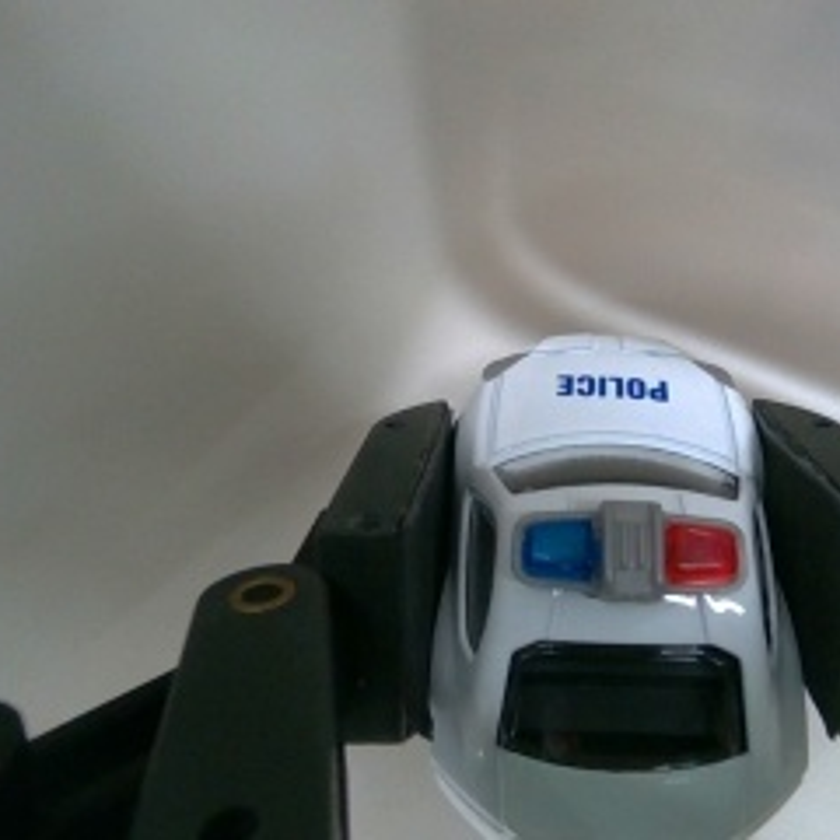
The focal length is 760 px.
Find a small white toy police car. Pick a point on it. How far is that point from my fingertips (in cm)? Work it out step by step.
Where the fingertips would meet: at (594, 463), depth ≈ 11.2 cm
Small white toy police car: at (621, 687), depth ≈ 7.3 cm
Forward = object depth - fingertip depth = 7.3 - 11.2 = -3.9 cm
Right of the fingertips ≈ 0.0 cm
Down from the fingertips ≈ 1.9 cm
Straight-line distance = sqrt(forward^2 + right^2 + down^2) = sqrt((-3.9)^2 + 0.0^2 + 1.9^2) = 4.3 cm
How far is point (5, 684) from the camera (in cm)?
13.9
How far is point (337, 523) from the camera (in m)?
0.072
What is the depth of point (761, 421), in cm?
9.5
